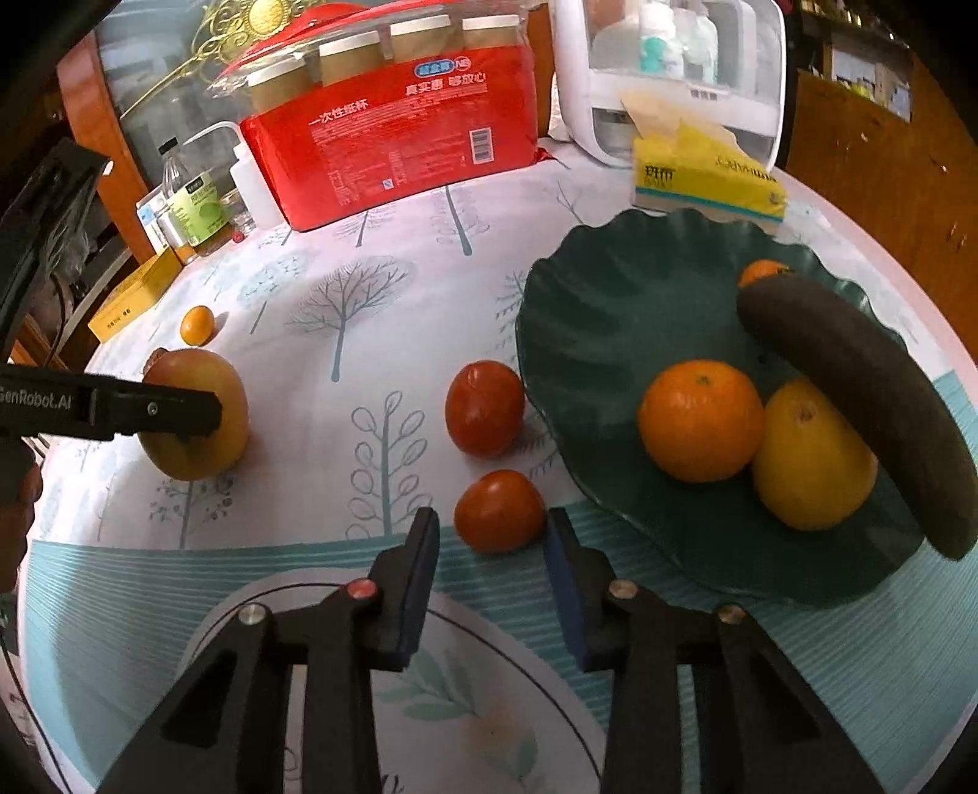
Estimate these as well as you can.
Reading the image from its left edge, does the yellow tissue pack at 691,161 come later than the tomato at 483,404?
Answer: yes
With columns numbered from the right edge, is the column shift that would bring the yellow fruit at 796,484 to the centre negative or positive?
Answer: positive
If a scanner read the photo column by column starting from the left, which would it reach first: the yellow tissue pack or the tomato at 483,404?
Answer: the tomato
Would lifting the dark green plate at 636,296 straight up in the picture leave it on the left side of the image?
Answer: no
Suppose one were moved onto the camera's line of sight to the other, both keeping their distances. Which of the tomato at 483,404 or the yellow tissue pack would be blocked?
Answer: the yellow tissue pack
